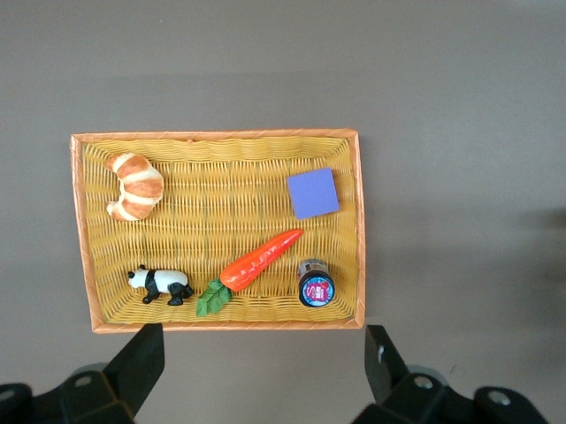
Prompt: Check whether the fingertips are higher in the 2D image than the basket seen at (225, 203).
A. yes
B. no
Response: B

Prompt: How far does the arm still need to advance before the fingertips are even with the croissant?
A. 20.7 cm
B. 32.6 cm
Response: B

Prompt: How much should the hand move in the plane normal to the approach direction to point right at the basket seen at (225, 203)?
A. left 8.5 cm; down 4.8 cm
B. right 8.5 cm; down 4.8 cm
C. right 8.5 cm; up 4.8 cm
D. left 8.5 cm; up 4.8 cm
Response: D

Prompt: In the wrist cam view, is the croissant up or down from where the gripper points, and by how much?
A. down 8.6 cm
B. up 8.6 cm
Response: B

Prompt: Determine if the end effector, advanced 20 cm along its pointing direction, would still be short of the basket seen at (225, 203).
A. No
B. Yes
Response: B

